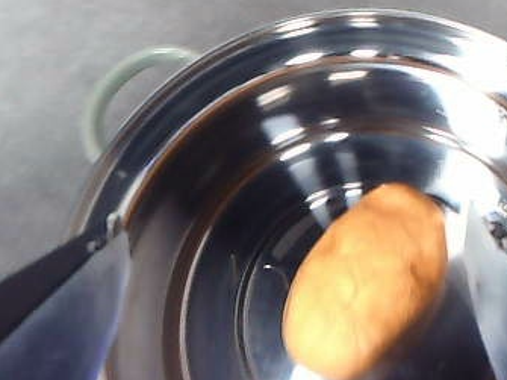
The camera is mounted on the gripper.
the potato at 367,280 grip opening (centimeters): 5.9
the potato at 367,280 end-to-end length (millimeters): 90
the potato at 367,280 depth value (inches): 11.2
